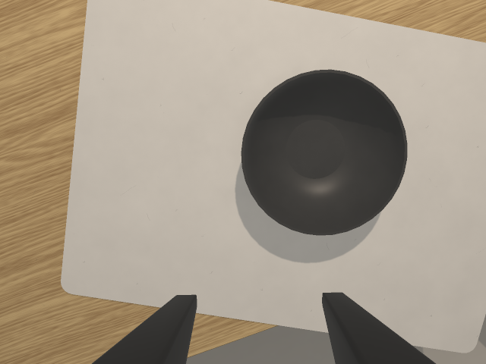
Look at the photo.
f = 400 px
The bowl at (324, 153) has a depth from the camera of 19.2 in.
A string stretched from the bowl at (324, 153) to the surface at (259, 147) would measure 3.3 in.
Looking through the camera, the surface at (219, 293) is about 20.7 in away.
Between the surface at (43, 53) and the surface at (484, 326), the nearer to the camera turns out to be the surface at (43, 53).
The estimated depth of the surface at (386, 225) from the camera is 19.9 in.
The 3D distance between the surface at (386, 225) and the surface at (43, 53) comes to 18.1 in.
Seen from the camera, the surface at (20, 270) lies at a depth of 20.8 in.
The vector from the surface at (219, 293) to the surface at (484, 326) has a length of 24.4 in.
